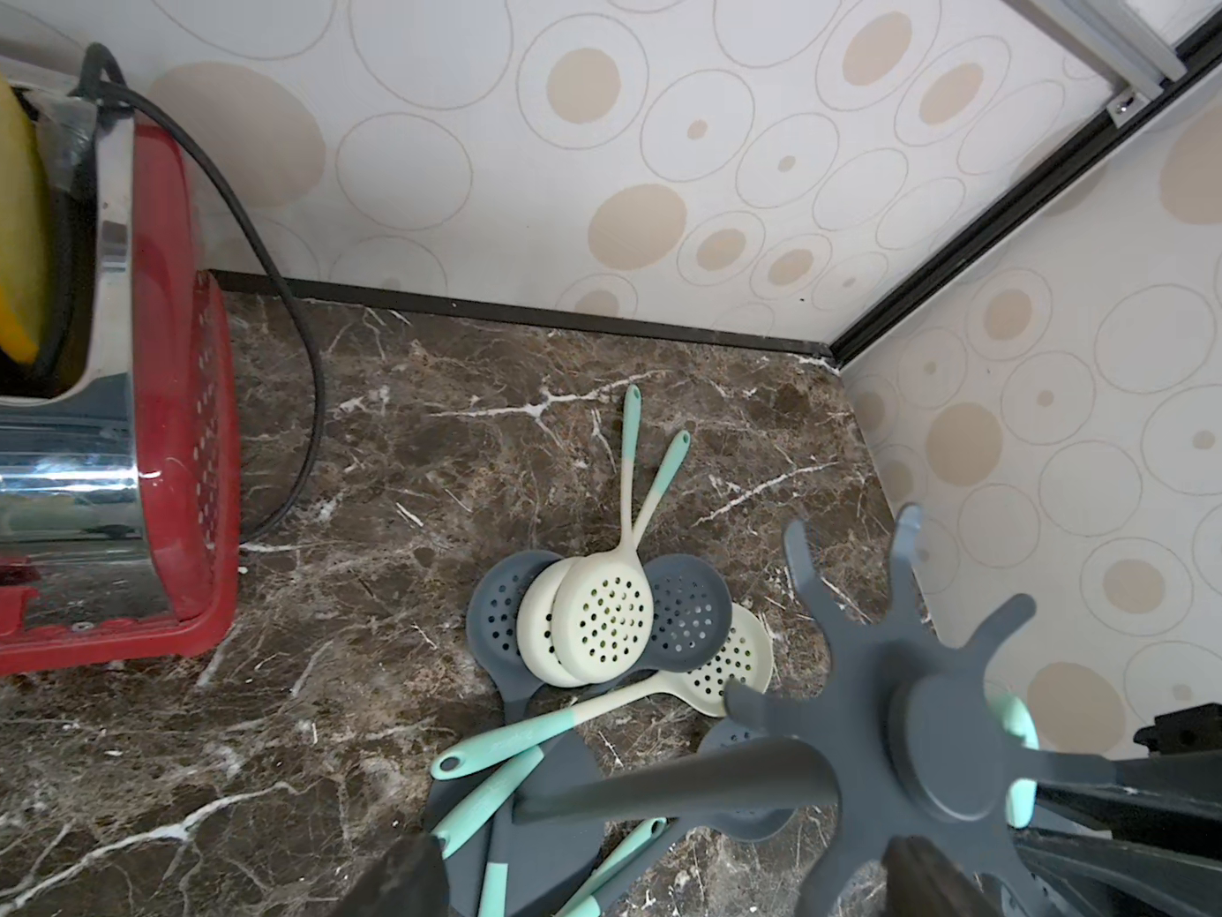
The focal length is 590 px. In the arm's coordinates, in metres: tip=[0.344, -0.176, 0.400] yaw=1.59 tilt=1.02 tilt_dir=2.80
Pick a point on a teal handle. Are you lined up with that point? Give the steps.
Teal handle: at (500, 744)
Spot straight below the gripper: (372, 844)
Offset right in the picture ≈ 0.067 m
Offset up in the picture ≈ 0.061 m
Picture right, in the arm's axes = (cos(yaw), sin(yaw)) = (cos(1.59), sin(1.59)) = (-0.019, 1.000)
Picture up, in the arm's axes = (-sin(yaw), cos(yaw)) = (-1.000, -0.019)
Move = offset right × picture right + offset up × picture up = 0.067 × (-0.019, 1.000) + 0.061 × (-1.000, -0.019) = (-0.062, 0.066) m
New position = tip + move = (0.344, -0.176) + (-0.062, 0.066) = (0.282, -0.110) m
Distance to move = √((-0.062)² + 0.066²) = 0.091 m
Lined up (within 0.02 m)? 0.091 ≥ 0.02, so no
